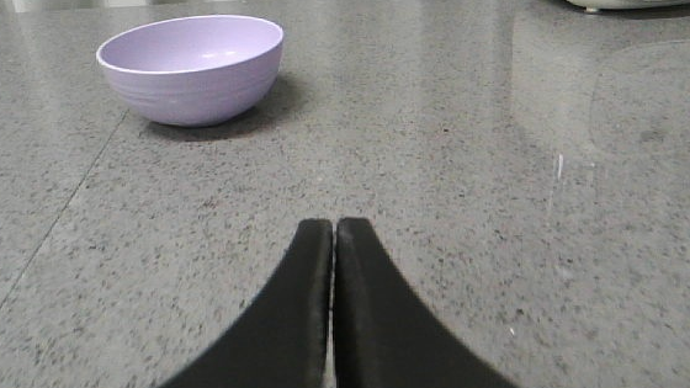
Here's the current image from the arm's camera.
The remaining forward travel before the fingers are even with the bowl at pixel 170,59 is 14.8 in.
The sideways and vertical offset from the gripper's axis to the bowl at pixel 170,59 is 5.1 in to the left and 2.7 in down.
